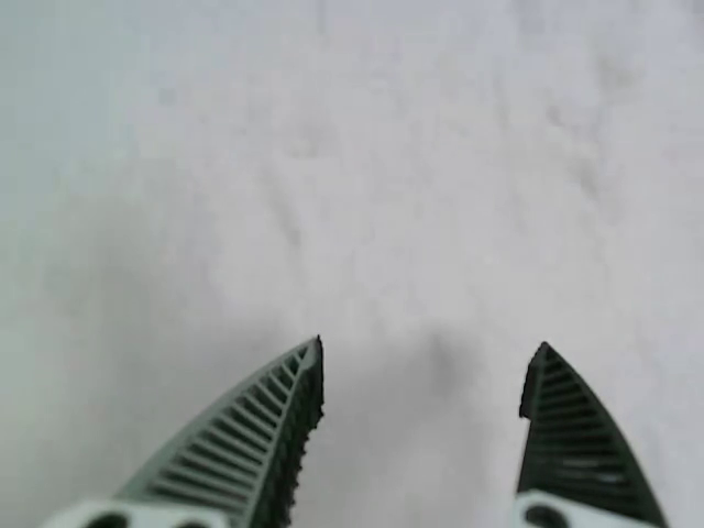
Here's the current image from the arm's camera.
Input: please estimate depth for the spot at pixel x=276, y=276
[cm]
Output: 14.7 cm.
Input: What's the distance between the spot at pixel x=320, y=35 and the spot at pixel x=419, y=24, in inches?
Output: 1.2 in.
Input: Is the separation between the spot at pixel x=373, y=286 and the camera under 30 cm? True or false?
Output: True.
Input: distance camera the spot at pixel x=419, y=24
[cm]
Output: 15.4 cm.
